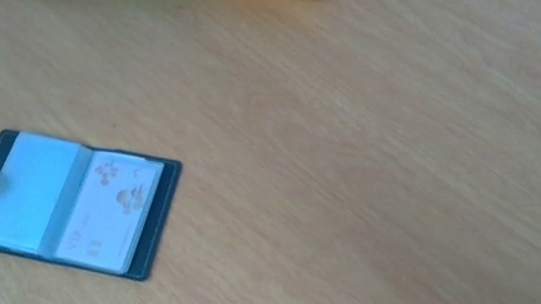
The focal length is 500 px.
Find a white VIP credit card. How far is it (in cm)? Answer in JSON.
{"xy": [105, 226], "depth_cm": 38.7}
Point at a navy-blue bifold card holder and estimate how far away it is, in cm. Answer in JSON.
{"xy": [61, 202], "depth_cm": 39.4}
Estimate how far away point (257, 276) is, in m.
0.377
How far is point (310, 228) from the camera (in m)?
0.390
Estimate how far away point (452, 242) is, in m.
0.381
